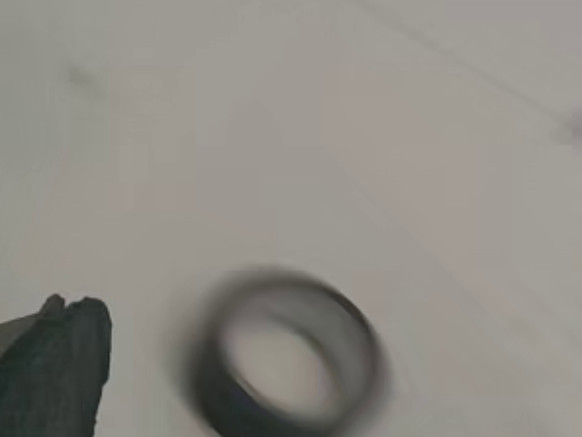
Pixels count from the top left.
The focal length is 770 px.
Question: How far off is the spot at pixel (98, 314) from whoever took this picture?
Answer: Roughly 103 mm

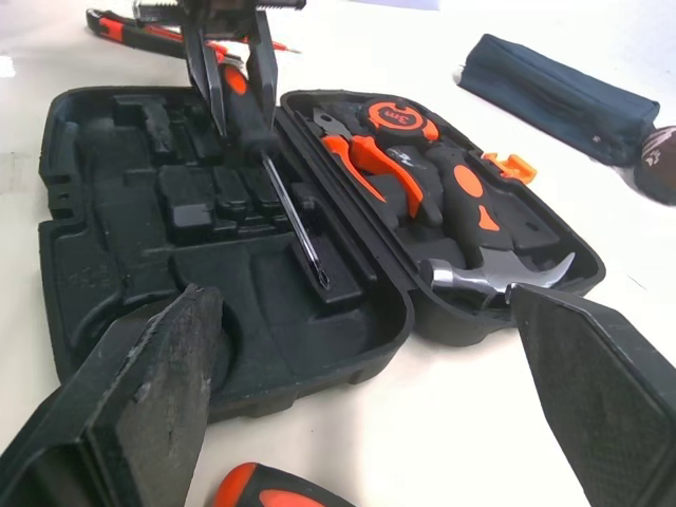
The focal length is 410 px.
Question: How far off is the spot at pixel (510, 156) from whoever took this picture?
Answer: Roughly 343 mm

